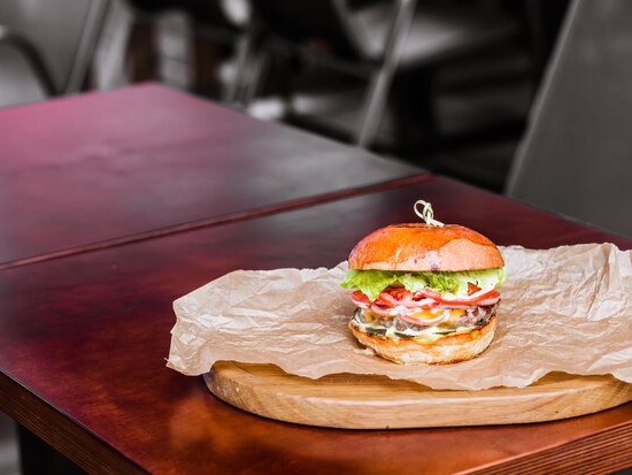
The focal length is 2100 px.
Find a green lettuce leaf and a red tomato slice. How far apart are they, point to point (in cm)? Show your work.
Green lettuce leaf: at (423, 281), depth ~ 149.9 cm
Red tomato slice: at (463, 299), depth ~ 149.1 cm
Gap in the image plane ~ 3.1 cm
Depth gap = 149.9 - 149.1 = 0.8 cm
Straight-line distance = sqrt(gap in the image plane**2 + depth gap**2) = sqrt(3.1**2 + 0.8**2) = 3.2 cm
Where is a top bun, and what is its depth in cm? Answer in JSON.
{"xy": [425, 249], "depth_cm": 149.4}
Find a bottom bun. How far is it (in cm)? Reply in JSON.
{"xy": [430, 350], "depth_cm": 147.9}
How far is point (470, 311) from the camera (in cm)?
149.2
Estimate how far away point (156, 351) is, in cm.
160.1
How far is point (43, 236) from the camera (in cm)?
194.8
